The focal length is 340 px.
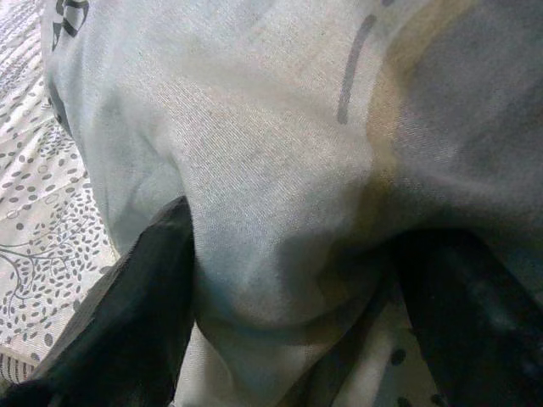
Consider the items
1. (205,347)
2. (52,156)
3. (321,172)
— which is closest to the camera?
(321,172)

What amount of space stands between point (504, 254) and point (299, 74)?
56mm

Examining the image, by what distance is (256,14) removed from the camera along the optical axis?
0.08 m

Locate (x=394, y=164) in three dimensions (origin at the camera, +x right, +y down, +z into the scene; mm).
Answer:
(23, -6, 64)

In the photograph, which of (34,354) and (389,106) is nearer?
(389,106)

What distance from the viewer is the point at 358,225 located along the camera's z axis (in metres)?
0.07

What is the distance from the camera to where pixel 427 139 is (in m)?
0.07

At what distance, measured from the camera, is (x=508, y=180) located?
6.5 centimetres

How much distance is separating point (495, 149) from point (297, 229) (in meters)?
0.04

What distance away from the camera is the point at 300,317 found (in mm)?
73

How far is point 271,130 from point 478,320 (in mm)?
51

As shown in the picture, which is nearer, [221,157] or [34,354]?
[221,157]

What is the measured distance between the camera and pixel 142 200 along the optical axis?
4.37 inches

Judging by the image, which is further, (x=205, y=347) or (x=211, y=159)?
(x=205, y=347)

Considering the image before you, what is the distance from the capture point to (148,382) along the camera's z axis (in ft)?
0.21

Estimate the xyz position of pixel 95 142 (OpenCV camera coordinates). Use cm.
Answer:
(-6.2, -2.0, 12.2)

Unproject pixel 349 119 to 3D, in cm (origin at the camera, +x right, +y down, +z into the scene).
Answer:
(1.5, -1.6, 6.8)

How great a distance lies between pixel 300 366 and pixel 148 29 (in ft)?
0.32

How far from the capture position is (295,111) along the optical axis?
0.07 metres

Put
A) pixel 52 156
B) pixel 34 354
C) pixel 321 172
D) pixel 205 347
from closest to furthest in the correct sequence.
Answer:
1. pixel 321 172
2. pixel 205 347
3. pixel 34 354
4. pixel 52 156

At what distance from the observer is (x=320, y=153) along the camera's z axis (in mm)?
63

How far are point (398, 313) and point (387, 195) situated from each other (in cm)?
4.2

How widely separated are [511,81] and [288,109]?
0.137 ft
